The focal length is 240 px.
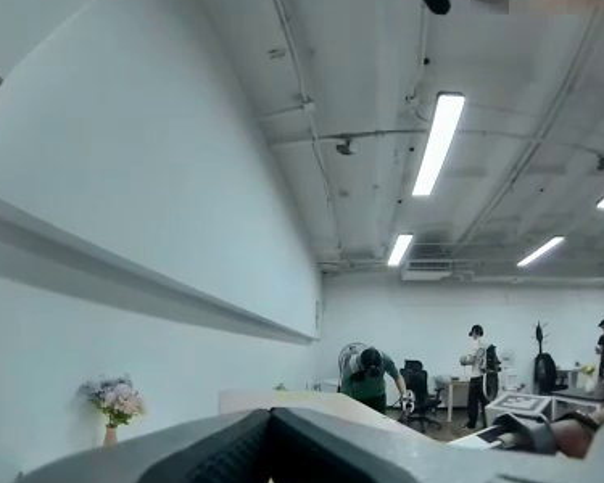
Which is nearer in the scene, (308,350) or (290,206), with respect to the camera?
(290,206)

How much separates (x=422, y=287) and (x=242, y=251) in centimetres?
464.2

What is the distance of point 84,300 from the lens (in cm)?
64.4

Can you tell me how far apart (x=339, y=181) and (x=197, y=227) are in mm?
2352

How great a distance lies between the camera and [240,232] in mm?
1607

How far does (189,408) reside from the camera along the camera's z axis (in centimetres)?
105.3

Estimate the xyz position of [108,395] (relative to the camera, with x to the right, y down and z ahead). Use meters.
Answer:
(-0.645, 0.489, 0.551)

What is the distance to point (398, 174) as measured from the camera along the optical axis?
9.515 ft

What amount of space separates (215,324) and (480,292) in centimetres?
564.4

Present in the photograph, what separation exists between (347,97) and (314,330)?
139.42 inches

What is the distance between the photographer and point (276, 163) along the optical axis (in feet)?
8.42

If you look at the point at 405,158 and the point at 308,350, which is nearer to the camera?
the point at 405,158

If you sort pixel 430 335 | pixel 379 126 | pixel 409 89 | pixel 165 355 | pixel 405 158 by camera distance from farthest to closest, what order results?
1. pixel 430 335
2. pixel 405 158
3. pixel 379 126
4. pixel 409 89
5. pixel 165 355

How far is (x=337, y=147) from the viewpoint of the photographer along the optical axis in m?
2.20

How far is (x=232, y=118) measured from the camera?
5.347ft

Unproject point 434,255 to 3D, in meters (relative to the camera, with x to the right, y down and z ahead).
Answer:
(2.706, 0.202, 4.793)

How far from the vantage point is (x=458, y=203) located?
11.788ft
